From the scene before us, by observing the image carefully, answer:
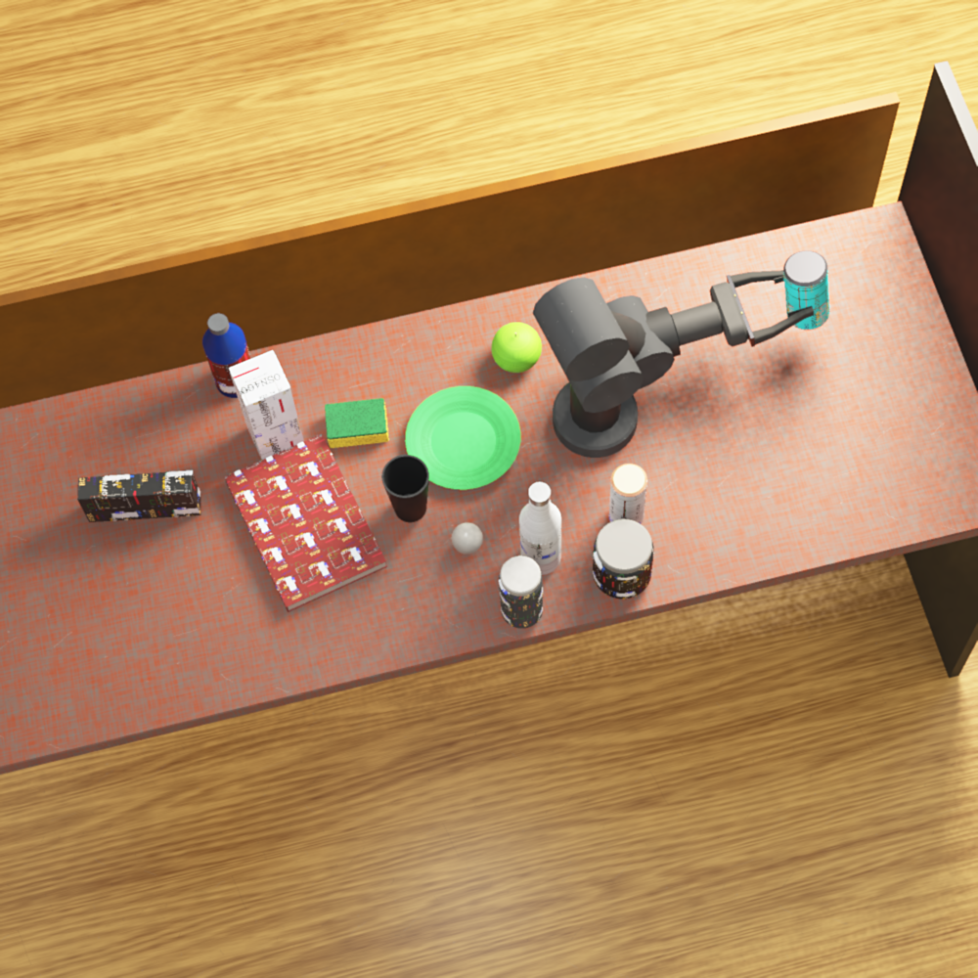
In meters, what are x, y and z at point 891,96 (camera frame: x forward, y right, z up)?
(3.229, 0.647, 0.631)

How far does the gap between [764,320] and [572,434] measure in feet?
1.240

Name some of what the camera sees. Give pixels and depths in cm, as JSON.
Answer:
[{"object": "plate", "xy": [464, 436], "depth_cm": 311.5}, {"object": "can", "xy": [628, 493], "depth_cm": 292.3}]

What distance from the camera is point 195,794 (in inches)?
142.05

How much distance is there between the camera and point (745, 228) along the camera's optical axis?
3.460 metres

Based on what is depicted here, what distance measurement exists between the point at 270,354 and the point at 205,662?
18.35 inches

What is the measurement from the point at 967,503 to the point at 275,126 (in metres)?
1.836

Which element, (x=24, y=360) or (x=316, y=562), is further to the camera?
(x=24, y=360)

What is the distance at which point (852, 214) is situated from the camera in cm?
326.8

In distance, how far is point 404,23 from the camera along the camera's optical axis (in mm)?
4321

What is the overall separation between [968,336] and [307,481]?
1.043 meters

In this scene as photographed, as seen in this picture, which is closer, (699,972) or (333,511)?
(333,511)

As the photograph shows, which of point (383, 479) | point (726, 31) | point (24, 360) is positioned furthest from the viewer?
point (726, 31)

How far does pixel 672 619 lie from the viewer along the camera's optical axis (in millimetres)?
3721

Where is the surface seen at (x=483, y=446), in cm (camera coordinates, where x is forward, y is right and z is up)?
(310.7, -0.8, 6.6)

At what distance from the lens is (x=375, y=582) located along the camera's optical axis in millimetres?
3021

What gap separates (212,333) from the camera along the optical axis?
3.014 meters

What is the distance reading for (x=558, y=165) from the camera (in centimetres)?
415.4
